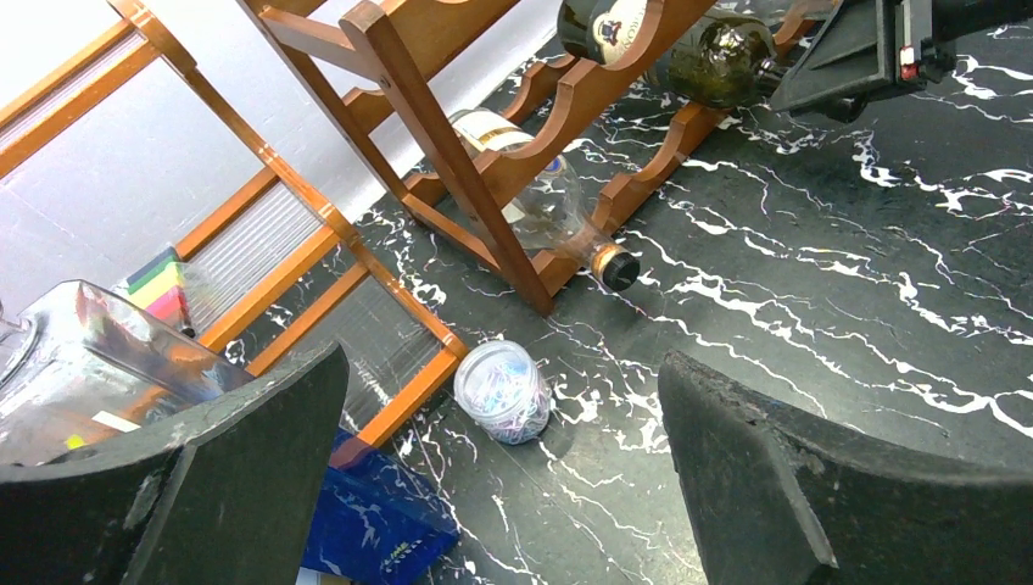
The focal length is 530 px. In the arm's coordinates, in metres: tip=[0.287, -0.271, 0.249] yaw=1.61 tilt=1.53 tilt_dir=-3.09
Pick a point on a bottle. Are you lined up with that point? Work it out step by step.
Bottle: at (547, 212)
Going straight down, the gripper lands at: (639, 542)
Offset right in the image ≈ -0.027 m
Offset up in the image ≈ 0.235 m
Image right, in the arm's axes = (cos(yaw), sin(yaw)) = (cos(1.61), sin(1.61)) = (-0.039, 0.999)
Image up, in the arm's axes = (-sin(yaw), cos(yaw)) = (-0.999, -0.039)
Move = offset right * image right + offset up * image up = -0.027 * (-0.039, 0.999) + 0.235 * (-0.999, -0.039) = (-0.234, -0.036) m
New position = tip + move = (0.287, -0.271) + (-0.234, -0.036) = (0.053, -0.307) m
Length of the move = sqrt((-0.234)^2 + (-0.036)^2) = 0.237 m
Lined up (within 0.02 m)? 0.237 >= 0.02, so no
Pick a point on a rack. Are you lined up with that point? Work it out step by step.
Rack: at (381, 45)
Going straight down, the gripper lands at: (639, 542)
Offset right in the image ≈ -0.054 m
Offset up in the image ≈ 0.176 m
Image right, in the arm's axes = (cos(yaw), sin(yaw)) = (cos(1.61), sin(1.61)) = (-0.039, 0.999)
Image up, in the arm's axes = (-sin(yaw), cos(yaw)) = (-0.999, -0.039)
Move = offset right * image right + offset up * image up = -0.054 * (-0.039, 0.999) + 0.176 * (-0.999, -0.039) = (-0.174, -0.061) m
New position = tip + move = (0.287, -0.271) + (-0.174, -0.061) = (0.113, -0.332) m
Length of the move = sqrt((-0.174)^2 + (-0.061)^2) = 0.184 m
Lined up (within 0.02 m)? 0.184 >= 0.02, so no
